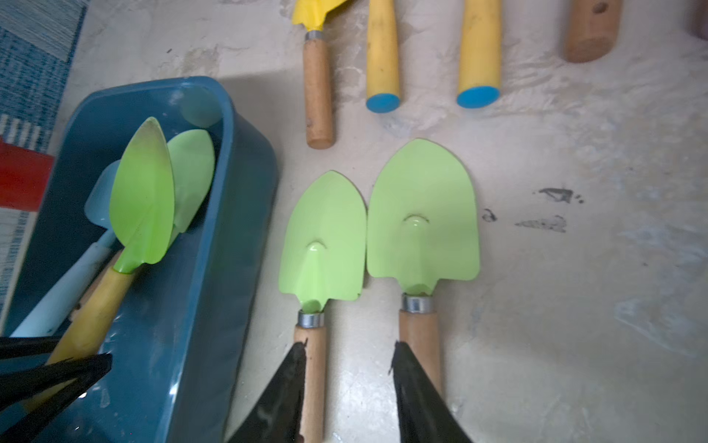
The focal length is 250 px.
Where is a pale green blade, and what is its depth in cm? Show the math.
Location: (424, 236)
Edges: (423, 140), (423, 294)
Span in pixels = 294 - 140 = 154 px
True span ≈ 10.2 cm
Depth = focal length × true span / span in pixels = 250 × 10.2 / 154 = 16.6 cm
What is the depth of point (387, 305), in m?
0.175
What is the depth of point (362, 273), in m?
0.176
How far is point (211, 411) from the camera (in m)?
0.177
